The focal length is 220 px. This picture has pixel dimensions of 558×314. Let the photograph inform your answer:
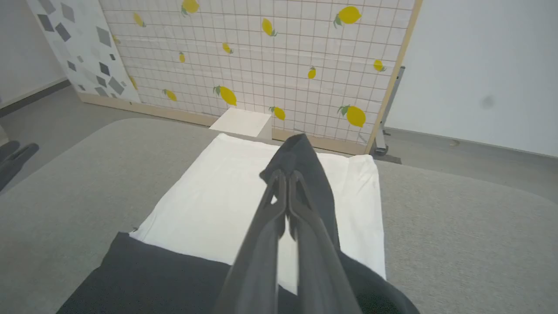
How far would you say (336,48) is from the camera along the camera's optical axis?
75.2 centimetres

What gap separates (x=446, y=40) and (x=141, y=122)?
107.5 cm

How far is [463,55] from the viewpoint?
0.790 meters

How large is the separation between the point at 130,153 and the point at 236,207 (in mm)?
286

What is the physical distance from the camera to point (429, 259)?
280mm

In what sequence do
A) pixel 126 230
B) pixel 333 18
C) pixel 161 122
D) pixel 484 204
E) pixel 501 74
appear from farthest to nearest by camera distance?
pixel 501 74 → pixel 333 18 → pixel 161 122 → pixel 484 204 → pixel 126 230

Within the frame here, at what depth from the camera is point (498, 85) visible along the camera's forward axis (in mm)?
810

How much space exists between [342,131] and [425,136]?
1.496 feet

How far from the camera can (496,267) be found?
0.273m

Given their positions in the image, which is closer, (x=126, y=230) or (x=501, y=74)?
(x=126, y=230)

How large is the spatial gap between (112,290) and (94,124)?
133.2cm

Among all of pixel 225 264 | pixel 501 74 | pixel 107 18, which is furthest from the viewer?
pixel 107 18

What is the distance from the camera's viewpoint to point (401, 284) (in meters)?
0.256

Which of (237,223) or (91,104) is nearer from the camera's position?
(237,223)

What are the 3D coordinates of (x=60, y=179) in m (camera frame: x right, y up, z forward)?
(-0.423, -0.044, 0.397)

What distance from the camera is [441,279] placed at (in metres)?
0.260

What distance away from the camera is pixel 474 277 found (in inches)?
10.33

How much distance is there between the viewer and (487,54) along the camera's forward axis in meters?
0.763

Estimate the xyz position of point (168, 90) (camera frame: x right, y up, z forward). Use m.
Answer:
(-0.579, 0.346, 1.114)

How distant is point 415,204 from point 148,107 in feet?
4.519

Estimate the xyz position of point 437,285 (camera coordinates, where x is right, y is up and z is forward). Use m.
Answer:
(0.195, -0.158, 0.255)

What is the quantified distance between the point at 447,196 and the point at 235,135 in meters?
0.445
